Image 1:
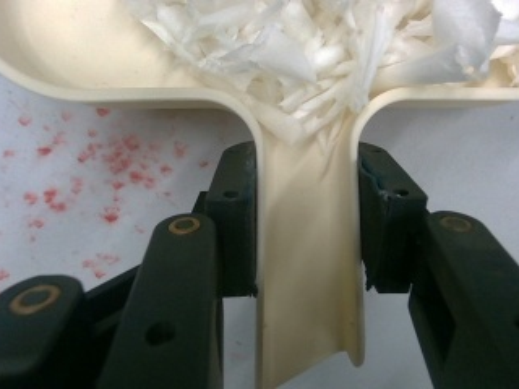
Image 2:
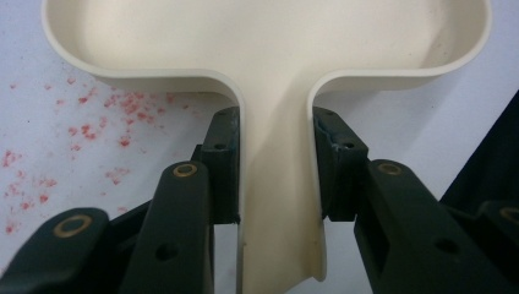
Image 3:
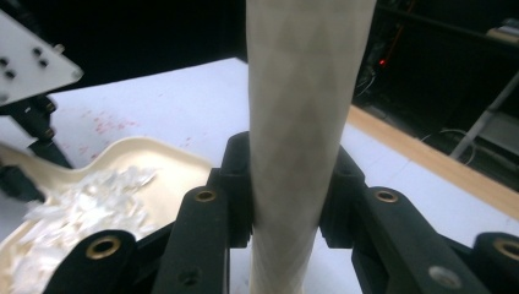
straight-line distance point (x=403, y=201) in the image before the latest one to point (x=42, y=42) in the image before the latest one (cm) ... 17.8
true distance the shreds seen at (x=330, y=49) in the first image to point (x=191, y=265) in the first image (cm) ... 6.7
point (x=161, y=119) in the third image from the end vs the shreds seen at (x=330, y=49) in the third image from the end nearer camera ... shreds seen at (x=330, y=49) in the third image from the end
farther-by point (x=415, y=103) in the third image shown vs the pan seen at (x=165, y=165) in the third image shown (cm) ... 141.4
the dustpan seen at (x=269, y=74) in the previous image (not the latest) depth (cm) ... 11.5
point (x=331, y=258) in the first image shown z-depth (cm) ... 9.5
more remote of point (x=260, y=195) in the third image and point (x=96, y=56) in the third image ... point (x=96, y=56) in the third image
